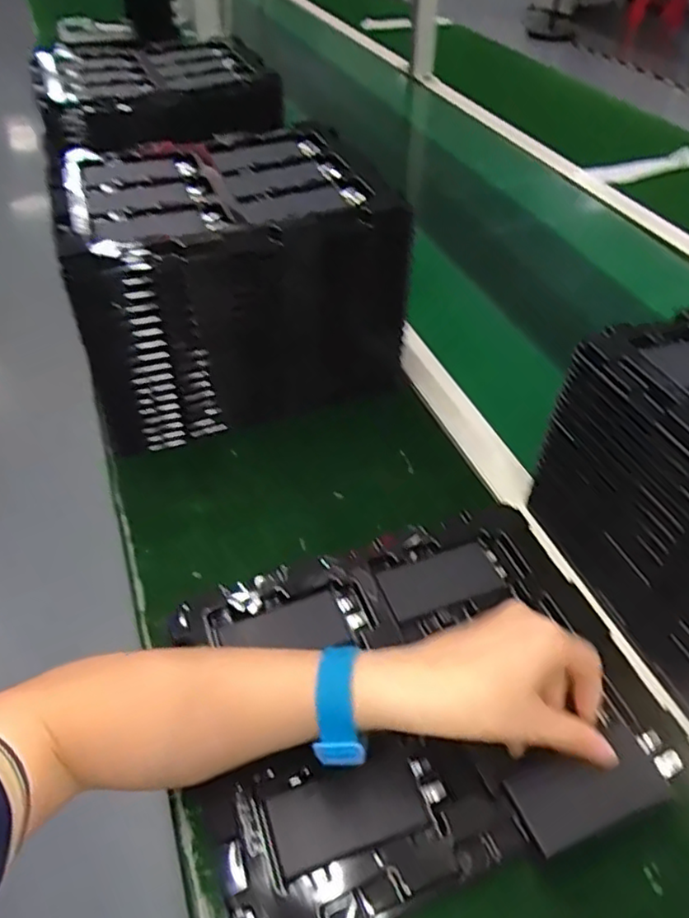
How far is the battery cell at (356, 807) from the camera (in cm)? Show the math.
Endpoints: (271, 832), (413, 776)
Real span ≈ 8.6 cm
Apparent span = √((413 − 271)² + (832 − 776)²) = 153 px
Focal length ≈ 660 px
Depth = focal length × real span ÷ apparent span = 660 × 8.6 ÷ 153 = 37.1 cm
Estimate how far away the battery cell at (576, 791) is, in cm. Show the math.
Endpoints: (523, 821), (651, 757)
Real span ≈ 8.1 cm
Apparent span = √((651 − 523)² + (821 − 757)²) = 143 px
Depth = focal length × real span ÷ apparent span = 660 × 8.1 ÷ 143 = 37.4 cm
